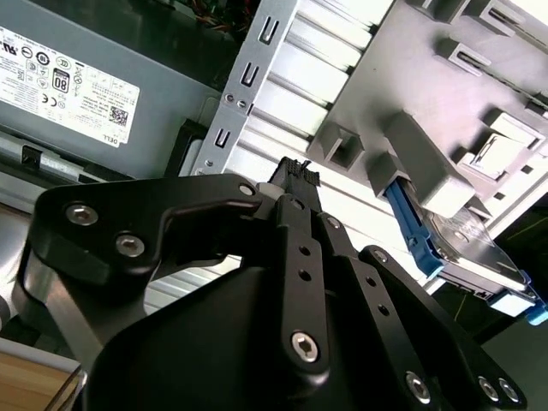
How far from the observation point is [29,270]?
0.074m

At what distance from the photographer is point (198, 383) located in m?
0.057

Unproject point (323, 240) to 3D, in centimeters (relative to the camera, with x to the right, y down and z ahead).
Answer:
(1.8, 1.3, 11.8)

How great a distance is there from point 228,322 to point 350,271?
4.1cm

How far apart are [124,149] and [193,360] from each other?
17.8cm

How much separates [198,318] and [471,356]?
0.068 metres

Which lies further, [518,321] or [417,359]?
[518,321]

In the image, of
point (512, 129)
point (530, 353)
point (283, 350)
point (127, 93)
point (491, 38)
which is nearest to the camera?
point (283, 350)

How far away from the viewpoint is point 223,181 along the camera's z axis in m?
0.112

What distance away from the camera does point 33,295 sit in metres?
0.076

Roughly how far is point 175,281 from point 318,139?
0.289m

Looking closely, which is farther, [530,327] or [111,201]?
[530,327]

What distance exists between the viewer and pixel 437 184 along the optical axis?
0.228m

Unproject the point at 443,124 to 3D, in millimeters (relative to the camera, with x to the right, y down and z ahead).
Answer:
(174, -81, 344)

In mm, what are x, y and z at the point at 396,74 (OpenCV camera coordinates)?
(118, -124, 321)

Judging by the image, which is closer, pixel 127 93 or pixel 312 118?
pixel 127 93

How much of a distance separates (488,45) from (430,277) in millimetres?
218

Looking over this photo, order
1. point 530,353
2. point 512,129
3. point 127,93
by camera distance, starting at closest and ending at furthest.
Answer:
1. point 127,93
2. point 512,129
3. point 530,353

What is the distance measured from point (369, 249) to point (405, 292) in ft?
0.063

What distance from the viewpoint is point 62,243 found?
0.066 m

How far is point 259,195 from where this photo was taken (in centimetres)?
11.5

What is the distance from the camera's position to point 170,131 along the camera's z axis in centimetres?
20.1

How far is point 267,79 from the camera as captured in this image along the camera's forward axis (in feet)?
1.096
